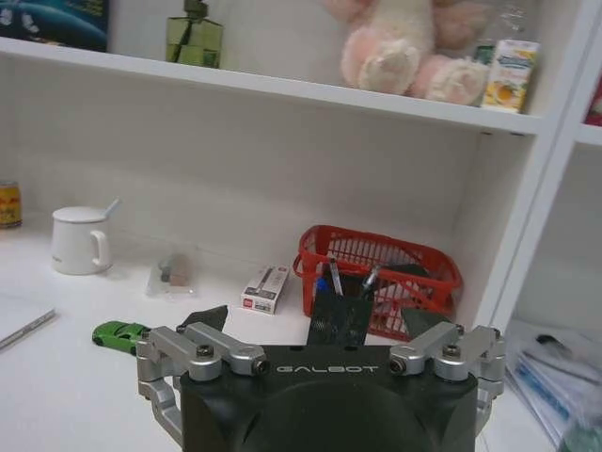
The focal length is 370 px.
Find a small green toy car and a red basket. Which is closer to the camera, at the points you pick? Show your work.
Small green toy car: at (116, 334), depth ≈ 45.2 cm
Red basket: at (358, 251), depth ≈ 70.7 cm
Comparison: 45.2 < 70.7
Answer: small green toy car
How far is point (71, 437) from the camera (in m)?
0.333
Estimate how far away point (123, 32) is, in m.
0.708
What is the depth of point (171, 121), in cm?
73.6
